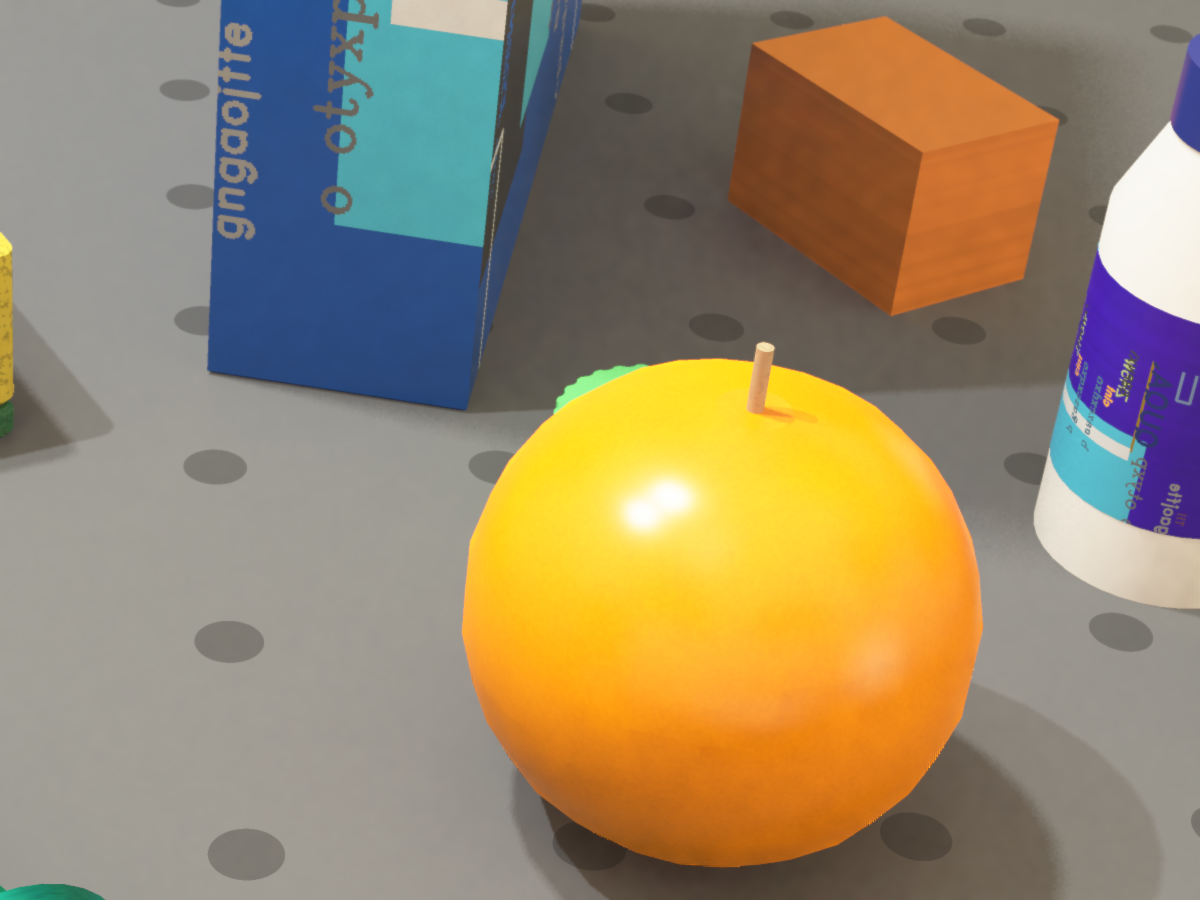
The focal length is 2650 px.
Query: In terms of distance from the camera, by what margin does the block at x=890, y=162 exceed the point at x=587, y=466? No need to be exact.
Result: 167 mm
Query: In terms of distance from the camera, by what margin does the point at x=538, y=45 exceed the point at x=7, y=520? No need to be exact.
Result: 83 mm
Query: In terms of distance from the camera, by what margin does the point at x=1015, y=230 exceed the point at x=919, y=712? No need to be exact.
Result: 189 mm
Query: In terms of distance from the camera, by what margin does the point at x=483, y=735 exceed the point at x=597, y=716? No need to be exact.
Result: 56 mm
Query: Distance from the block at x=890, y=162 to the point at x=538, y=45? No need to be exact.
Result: 75 mm
